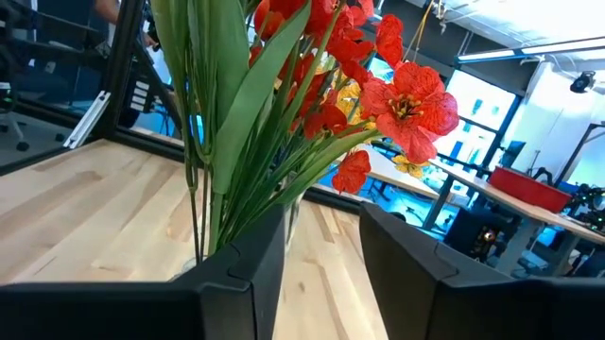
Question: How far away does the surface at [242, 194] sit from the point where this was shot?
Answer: Around 13.7 cm.

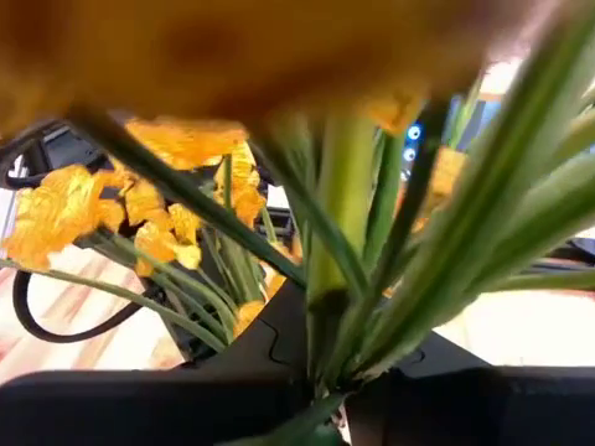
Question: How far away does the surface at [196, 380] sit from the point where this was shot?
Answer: Around 3.6 cm.

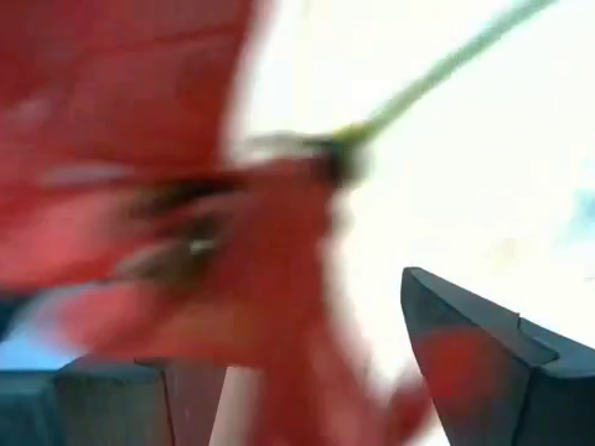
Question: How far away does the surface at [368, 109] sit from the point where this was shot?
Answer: Around 36.0 cm.

